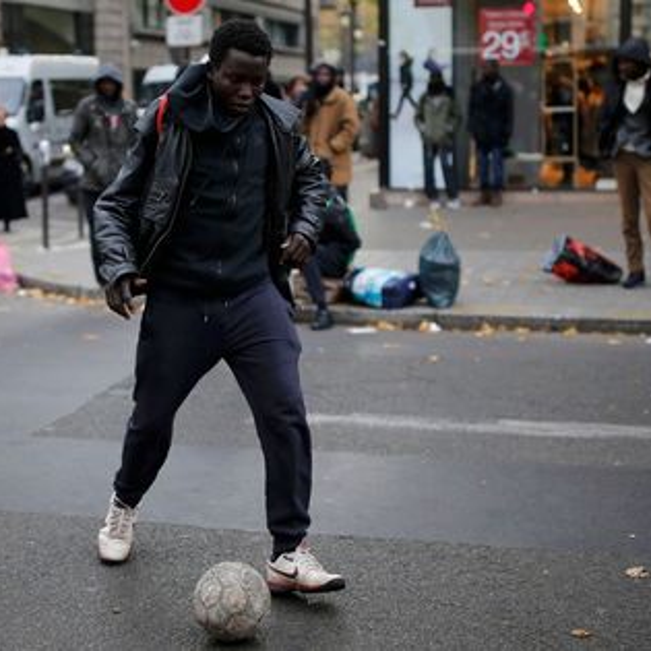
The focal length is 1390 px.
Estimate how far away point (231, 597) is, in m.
4.176
